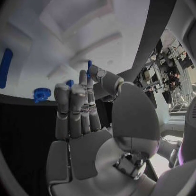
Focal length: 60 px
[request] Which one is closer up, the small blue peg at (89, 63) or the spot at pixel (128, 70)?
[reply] small blue peg at (89, 63)
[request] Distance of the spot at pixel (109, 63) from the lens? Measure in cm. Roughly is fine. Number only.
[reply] 16
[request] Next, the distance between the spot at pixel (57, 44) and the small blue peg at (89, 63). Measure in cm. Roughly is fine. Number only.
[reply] 7
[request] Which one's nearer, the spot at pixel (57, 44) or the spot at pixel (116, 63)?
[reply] spot at pixel (57, 44)
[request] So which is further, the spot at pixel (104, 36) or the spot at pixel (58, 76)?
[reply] spot at pixel (58, 76)
